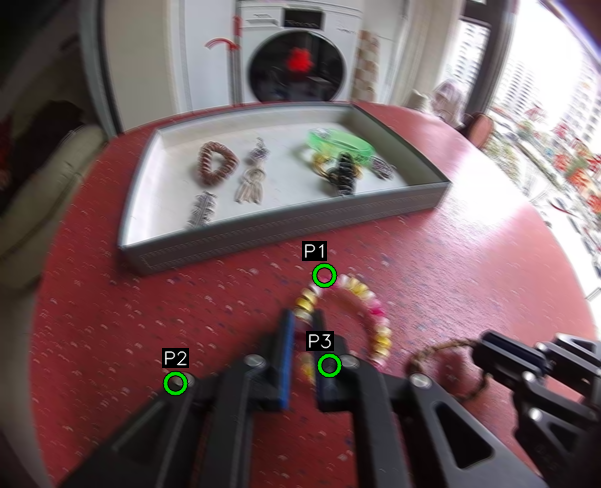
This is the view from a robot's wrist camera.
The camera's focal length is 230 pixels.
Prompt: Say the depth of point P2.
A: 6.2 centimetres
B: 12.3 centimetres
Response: A: 6.2 centimetres

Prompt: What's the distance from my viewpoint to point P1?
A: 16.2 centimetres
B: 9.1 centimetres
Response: A: 16.2 centimetres

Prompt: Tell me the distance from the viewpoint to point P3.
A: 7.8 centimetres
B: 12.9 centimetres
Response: A: 7.8 centimetres

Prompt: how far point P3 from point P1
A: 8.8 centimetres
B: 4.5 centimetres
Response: A: 8.8 centimetres

